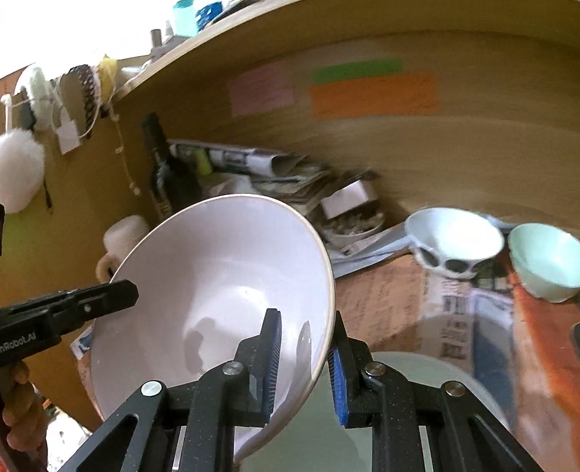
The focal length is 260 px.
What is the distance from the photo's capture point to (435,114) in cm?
31.8

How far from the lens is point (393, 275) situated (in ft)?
1.10

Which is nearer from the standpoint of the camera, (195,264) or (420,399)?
(420,399)

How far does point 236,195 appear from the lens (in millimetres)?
164

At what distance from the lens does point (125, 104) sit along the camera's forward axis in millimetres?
348

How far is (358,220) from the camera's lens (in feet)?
1.28

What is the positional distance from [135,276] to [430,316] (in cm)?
29.4

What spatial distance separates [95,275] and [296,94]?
462 millimetres

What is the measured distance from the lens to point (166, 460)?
1.89 inches

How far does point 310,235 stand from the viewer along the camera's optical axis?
0.417ft

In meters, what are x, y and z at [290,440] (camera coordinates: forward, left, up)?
(0.161, 0.001, -0.158)

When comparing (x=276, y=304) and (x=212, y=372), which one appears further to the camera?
(x=276, y=304)

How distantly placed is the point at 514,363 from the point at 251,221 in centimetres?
27.9

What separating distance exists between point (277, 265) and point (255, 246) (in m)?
0.02

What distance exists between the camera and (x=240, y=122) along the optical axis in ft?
1.63

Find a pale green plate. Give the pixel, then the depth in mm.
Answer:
[319,459], 149 mm

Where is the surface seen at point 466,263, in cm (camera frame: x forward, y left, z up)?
(25.8, -20.5, -2.9)

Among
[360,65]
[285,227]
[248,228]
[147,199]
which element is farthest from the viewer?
[147,199]

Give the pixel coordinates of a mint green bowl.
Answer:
[553,261]
